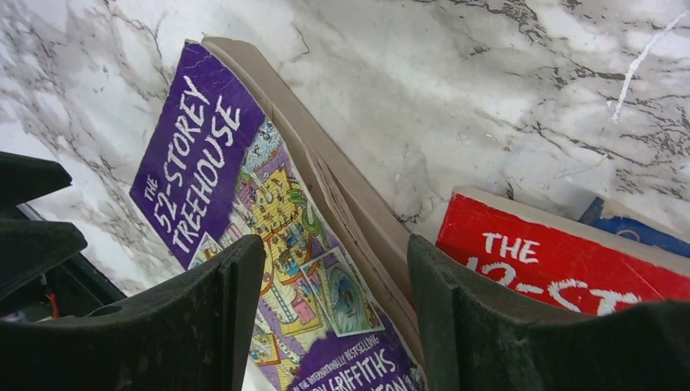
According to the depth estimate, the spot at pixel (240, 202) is 18cm from the camera.
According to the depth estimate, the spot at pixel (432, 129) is 17cm from the camera.
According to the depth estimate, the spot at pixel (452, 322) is 8cm from the camera.
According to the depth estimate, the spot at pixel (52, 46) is 26cm from the camera.
